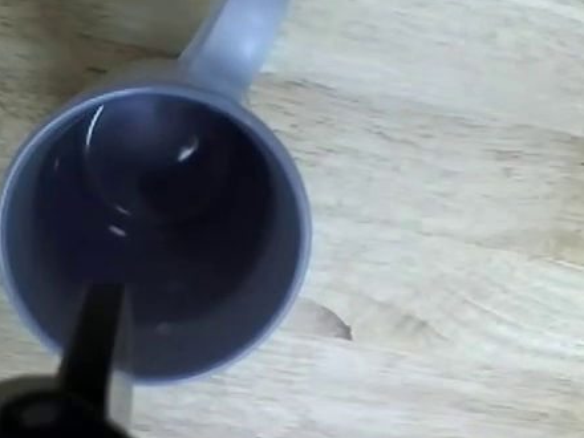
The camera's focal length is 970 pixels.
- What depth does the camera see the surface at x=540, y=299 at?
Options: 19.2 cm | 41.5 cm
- 41.5 cm
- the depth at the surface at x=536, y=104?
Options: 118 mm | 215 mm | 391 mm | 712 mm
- 391 mm
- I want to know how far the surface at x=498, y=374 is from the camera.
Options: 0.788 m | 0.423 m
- 0.423 m
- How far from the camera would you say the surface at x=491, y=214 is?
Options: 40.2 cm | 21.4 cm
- 40.2 cm
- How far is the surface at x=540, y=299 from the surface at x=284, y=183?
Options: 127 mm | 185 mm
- 185 mm
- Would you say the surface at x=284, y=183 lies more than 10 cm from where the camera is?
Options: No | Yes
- Yes
